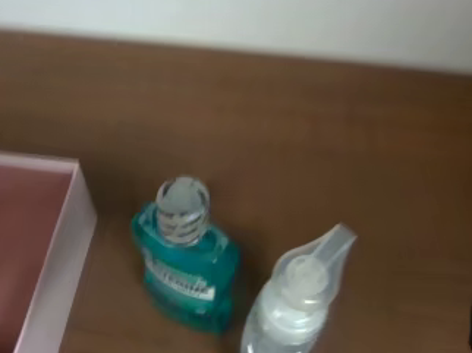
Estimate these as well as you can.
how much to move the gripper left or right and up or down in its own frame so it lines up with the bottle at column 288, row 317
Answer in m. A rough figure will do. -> Move the gripper 0.05 m right and 0.13 m down.
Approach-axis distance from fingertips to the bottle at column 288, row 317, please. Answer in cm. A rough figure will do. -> The bottle at column 288, row 317: 14 cm.
